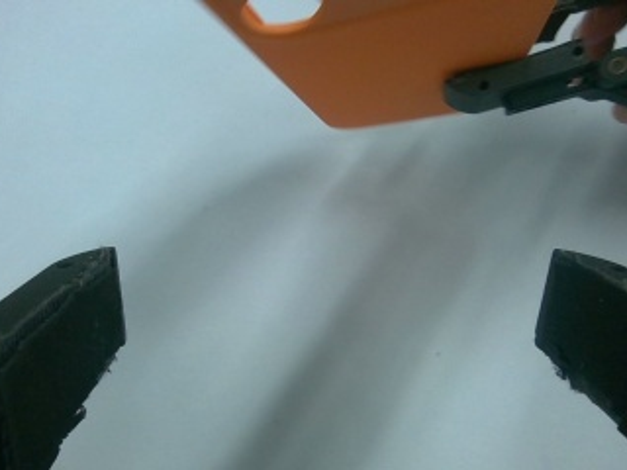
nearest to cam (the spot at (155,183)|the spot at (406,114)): The spot at (406,114)
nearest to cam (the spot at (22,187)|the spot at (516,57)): The spot at (516,57)
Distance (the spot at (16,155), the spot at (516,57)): 23.3 cm
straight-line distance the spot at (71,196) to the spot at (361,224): 14.4 cm
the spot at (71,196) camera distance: 20.5 cm
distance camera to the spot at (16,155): 21.4 cm
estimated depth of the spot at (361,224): 21.1 cm
